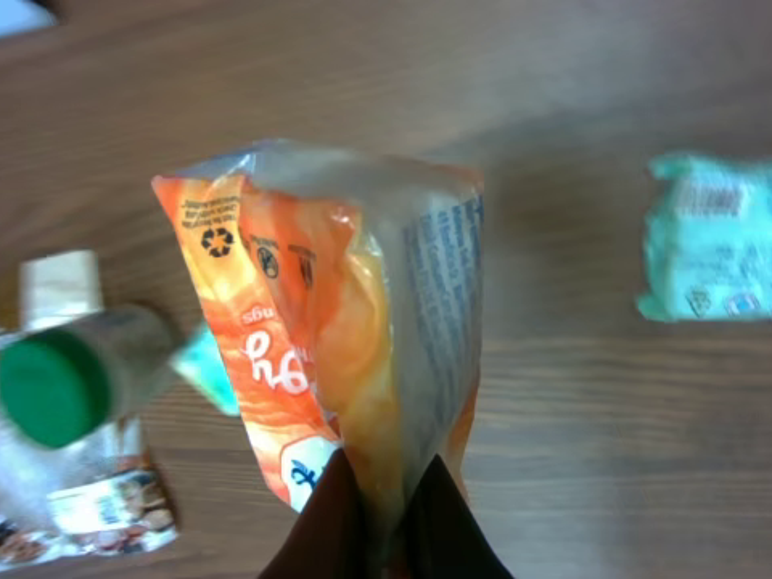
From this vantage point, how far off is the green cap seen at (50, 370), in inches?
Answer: It's roughly 10.9 in from the lens.
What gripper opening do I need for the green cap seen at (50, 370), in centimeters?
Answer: Roughly 6.2 cm.
